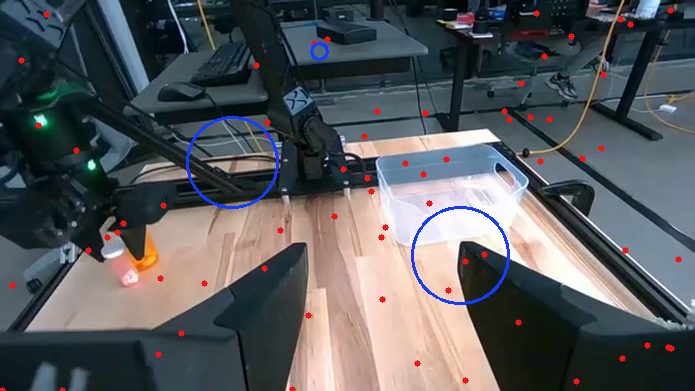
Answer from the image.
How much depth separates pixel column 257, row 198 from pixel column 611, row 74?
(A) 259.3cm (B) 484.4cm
A
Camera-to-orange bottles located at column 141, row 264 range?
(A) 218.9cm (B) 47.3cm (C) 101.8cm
B
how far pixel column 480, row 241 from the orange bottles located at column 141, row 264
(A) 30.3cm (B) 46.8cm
B
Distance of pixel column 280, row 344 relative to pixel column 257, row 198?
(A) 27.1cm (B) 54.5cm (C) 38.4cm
B
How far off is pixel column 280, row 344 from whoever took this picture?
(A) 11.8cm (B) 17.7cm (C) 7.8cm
C
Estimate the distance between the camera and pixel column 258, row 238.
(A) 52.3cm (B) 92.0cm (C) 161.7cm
A
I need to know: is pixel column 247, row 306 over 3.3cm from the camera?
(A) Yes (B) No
A
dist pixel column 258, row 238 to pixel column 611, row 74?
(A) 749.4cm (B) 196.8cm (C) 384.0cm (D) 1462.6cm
C
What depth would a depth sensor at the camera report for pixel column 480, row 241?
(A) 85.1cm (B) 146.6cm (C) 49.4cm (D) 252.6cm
C
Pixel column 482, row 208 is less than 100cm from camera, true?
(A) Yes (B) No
A
